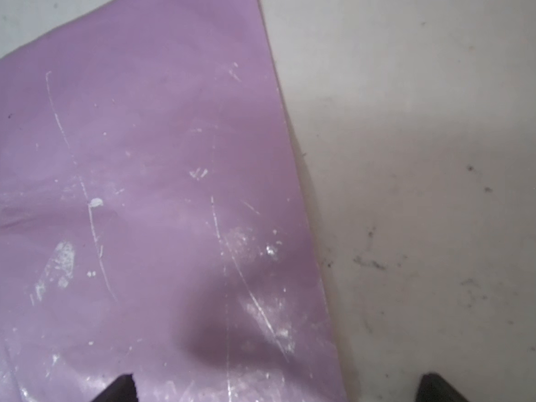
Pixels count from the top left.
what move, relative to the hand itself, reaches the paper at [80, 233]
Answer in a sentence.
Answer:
To land the fingertips on the paper at [80, 233], translate the gripper 7.8 centimetres to the left, 2.6 centimetres up and 4.7 centimetres forward.
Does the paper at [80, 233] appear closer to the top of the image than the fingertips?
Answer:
Yes.
